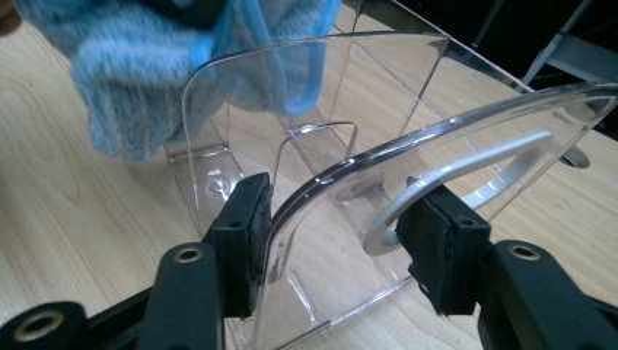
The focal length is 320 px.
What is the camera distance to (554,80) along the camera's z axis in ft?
5.589

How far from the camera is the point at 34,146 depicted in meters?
0.228

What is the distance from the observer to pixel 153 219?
0.205m

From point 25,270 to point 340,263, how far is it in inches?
7.03

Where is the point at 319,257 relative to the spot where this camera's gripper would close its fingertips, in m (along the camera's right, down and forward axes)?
(-0.001, 0.047, 0.095)

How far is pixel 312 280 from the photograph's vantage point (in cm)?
19.6

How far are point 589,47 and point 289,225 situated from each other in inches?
80.76

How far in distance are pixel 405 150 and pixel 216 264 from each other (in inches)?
1.84

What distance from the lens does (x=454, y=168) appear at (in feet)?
0.267

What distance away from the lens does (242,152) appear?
0.251m

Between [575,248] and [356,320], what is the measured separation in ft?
0.646

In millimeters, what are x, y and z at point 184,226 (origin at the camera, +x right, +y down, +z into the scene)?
(-80, 34, 205)

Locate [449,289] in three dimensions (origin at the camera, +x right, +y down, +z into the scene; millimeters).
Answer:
(32, 26, 72)

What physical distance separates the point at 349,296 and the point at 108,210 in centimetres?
16.3

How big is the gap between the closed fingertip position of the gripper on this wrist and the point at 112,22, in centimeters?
11.4

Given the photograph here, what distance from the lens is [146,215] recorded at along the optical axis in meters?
0.206

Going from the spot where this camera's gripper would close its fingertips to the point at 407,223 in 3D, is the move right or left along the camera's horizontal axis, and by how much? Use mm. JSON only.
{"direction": "right", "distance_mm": 19}

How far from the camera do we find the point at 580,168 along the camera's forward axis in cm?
32.5

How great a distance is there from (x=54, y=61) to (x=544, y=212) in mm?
466

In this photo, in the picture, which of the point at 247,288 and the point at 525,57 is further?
the point at 525,57

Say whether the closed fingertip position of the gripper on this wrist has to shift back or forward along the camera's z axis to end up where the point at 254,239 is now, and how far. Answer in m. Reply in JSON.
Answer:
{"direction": "back", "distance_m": 0.038}

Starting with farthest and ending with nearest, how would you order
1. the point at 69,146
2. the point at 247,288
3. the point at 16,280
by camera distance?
1. the point at 69,146
2. the point at 16,280
3. the point at 247,288

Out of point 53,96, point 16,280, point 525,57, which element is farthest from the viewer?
point 525,57

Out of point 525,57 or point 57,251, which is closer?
point 57,251

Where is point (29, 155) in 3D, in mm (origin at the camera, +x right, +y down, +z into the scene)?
(-197, -14, 222)

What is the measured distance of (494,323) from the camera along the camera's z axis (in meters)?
0.064

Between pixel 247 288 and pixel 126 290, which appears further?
pixel 126 290
